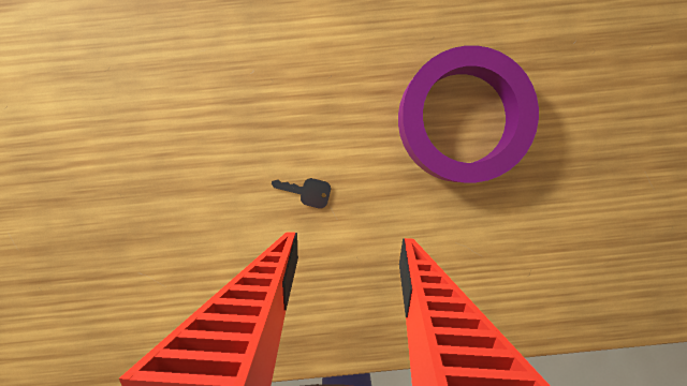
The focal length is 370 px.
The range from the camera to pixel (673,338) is 328 mm.
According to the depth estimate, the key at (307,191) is 317 mm from the camera.
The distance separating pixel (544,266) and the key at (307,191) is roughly 215 mm.
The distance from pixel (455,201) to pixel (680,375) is 1536 mm.
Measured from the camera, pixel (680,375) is 1269 mm away.
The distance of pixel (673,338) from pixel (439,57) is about 318 mm.
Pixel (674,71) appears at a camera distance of 319 mm.
